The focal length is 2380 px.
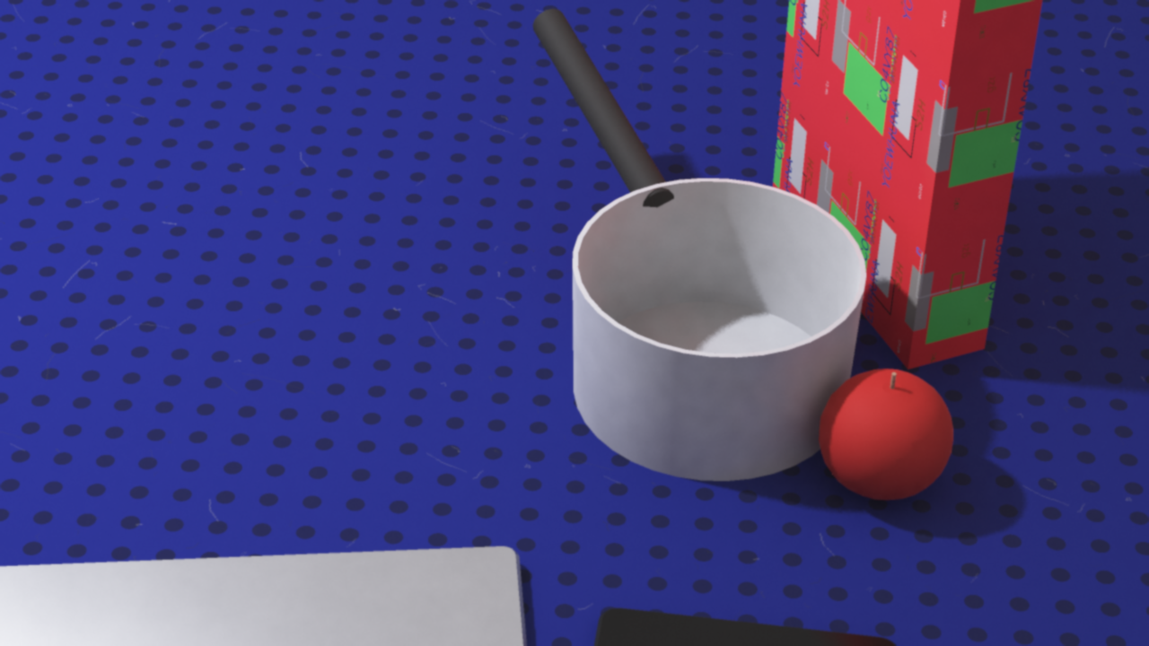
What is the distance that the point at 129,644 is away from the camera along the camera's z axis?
49.08 inches

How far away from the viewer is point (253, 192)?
1583 millimetres

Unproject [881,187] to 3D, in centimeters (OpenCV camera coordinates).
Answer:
(18.4, -8.2, 142.9)

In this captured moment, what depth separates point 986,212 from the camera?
1.40 metres

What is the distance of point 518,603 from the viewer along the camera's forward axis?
1.28 metres

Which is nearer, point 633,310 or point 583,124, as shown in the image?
point 633,310

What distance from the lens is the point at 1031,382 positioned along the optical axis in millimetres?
1446

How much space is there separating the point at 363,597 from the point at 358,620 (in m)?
0.02

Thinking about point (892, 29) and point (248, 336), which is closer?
point (892, 29)

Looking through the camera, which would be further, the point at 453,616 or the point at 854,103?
the point at 854,103

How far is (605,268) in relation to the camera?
56.70 inches

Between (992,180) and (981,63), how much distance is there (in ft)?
0.29

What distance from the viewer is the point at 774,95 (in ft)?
5.53

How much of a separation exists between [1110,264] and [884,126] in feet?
0.74

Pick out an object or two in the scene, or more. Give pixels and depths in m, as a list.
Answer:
- pot (704, 299): 1.494 m

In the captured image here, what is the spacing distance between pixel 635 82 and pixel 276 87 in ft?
0.84

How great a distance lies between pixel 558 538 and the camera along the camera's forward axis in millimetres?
1332

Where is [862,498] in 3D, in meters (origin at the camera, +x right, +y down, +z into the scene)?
(0.165, 0.101, 1.363)
